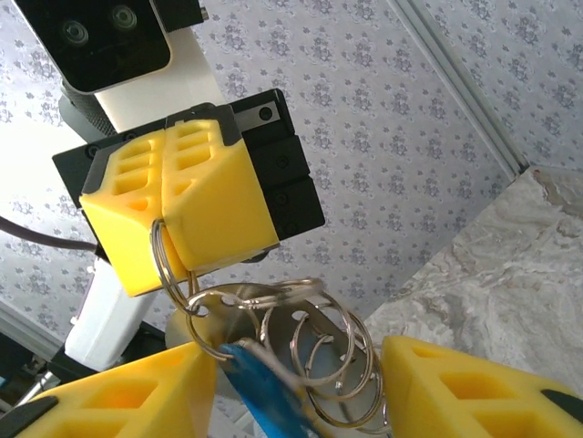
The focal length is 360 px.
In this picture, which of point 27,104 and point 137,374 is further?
point 27,104

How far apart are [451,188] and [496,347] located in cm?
40.1

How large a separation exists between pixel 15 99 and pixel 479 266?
3.017ft

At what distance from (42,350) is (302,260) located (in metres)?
0.60

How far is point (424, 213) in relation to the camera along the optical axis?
0.84 metres

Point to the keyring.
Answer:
[169, 276]

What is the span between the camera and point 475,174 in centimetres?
83.2

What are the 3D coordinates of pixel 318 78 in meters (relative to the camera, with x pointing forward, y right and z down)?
(0.723, 0.052, -0.286)

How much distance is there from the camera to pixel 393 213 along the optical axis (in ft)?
2.70

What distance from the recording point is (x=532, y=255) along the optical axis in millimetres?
611

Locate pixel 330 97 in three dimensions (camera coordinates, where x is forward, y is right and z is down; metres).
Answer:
(0.736, 0.078, -0.253)

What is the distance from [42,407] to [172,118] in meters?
0.11

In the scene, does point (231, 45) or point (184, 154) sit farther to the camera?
point (231, 45)

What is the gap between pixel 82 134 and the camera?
0.23m

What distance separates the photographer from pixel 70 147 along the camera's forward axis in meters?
0.68

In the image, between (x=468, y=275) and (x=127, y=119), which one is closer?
(x=127, y=119)

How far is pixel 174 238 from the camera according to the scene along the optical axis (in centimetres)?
8.4

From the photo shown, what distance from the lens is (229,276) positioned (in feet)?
2.61
